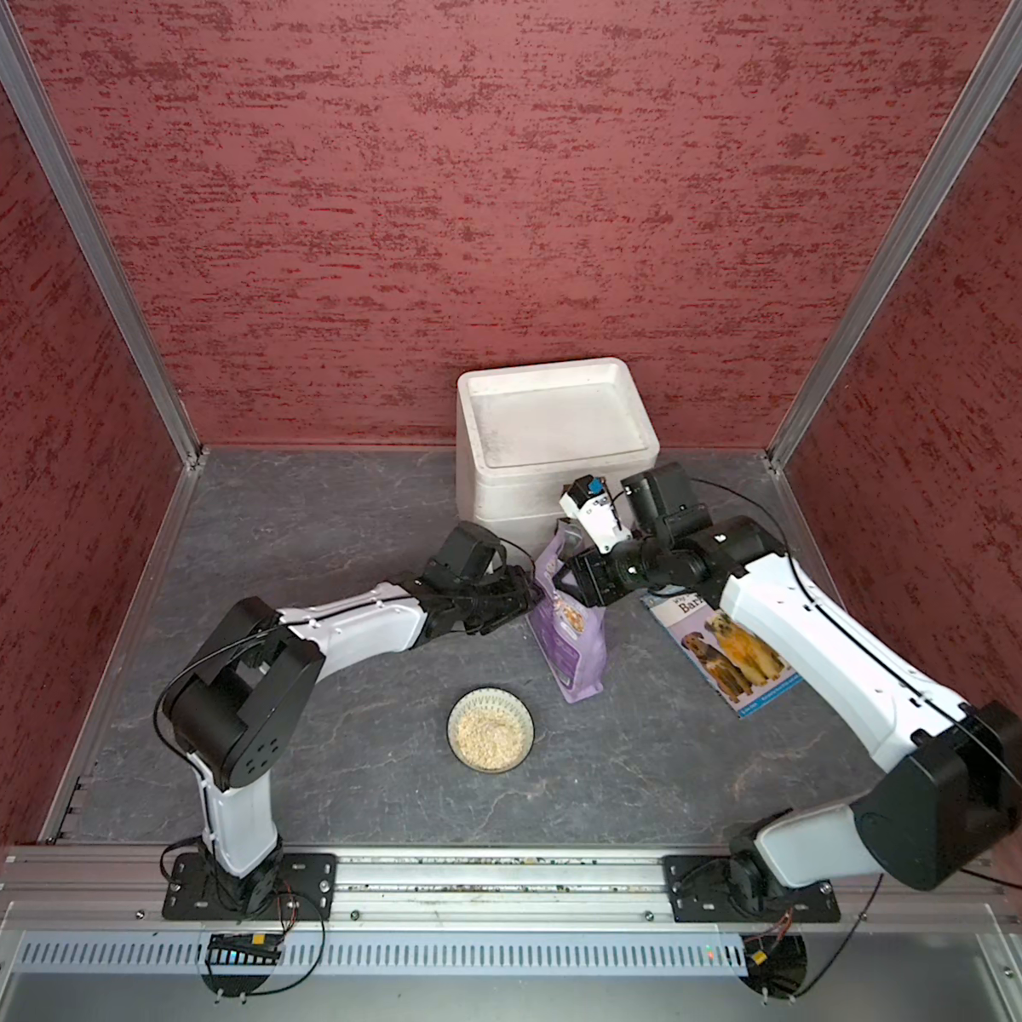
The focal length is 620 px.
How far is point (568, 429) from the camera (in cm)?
93.0
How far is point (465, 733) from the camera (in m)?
0.843
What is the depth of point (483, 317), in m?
1.034
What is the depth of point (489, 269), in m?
0.964
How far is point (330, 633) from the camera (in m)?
0.543
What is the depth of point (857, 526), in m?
1.037
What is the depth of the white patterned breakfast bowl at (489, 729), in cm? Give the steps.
Opposite edges: (444, 729), (534, 729)
Physical span ≈ 12.2 cm
Span in the image = 534 - 444 = 90 px
Depth = focal length * physical span / span in the image = 620 * 12.2 / 90 = 84.0 cm
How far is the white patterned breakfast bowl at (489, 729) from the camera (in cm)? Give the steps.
Opposite edges: (489, 685), (489, 773)
Physical span ≈ 11.3 cm
Span in the image = 773 - 685 = 88 px
Depth = focal length * physical span / span in the image = 620 * 11.3 / 88 = 79.6 cm
